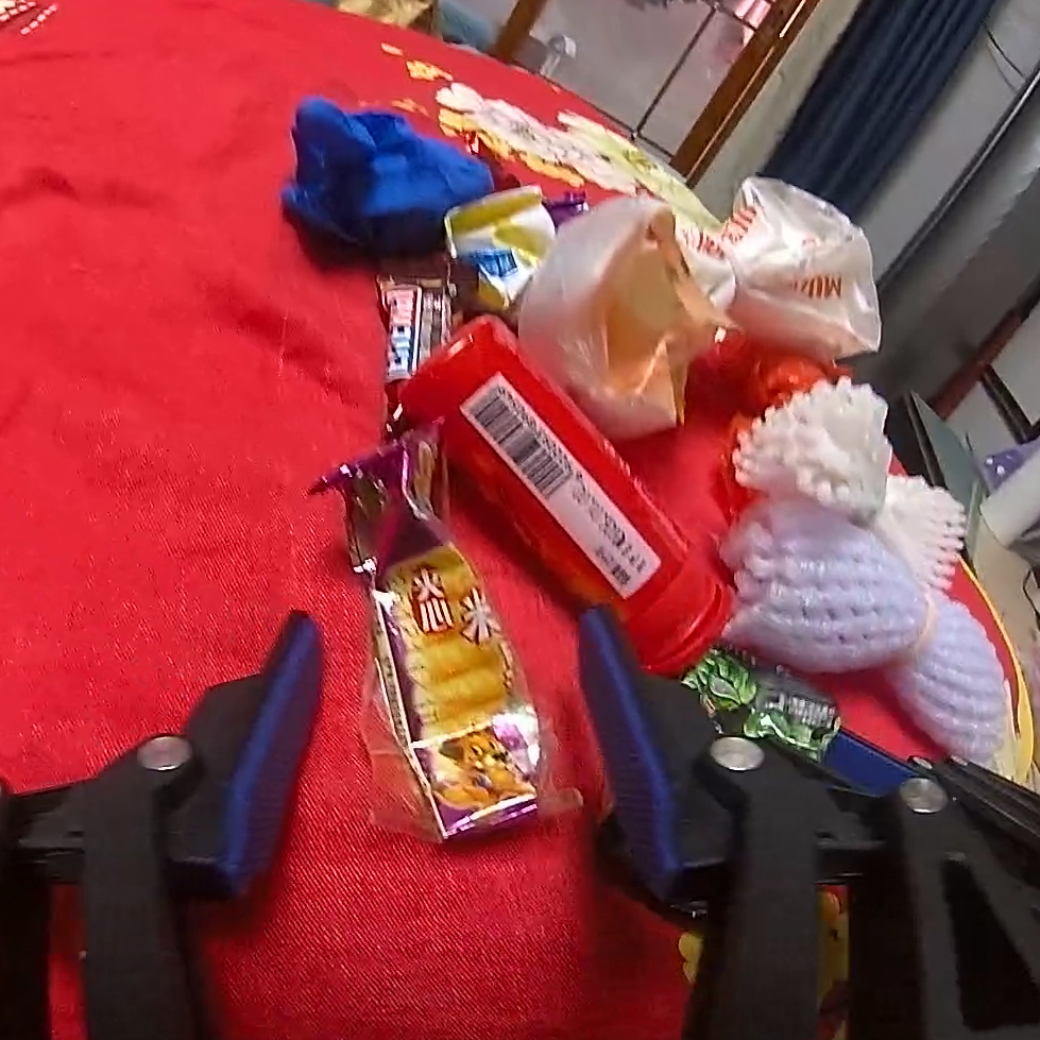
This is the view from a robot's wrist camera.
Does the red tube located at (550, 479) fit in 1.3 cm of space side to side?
no
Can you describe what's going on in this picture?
A gripper with black arms and blue pads reaches over a cloth-covered table, with a packaged snack between its jaws. Around it is a jumble of items, including a cylindrical container, crumpled wrappers and bags, white and pale lavender foam netting, and a bunched-up blue item. A dark curtain and part of a room can be seen in the background.
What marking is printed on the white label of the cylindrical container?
A black barcode
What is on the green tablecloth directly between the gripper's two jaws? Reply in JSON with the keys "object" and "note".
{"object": "a clear and purple snack wrapper with yellow food or a picture of it showing", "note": "The tablecloth is red, not green."}
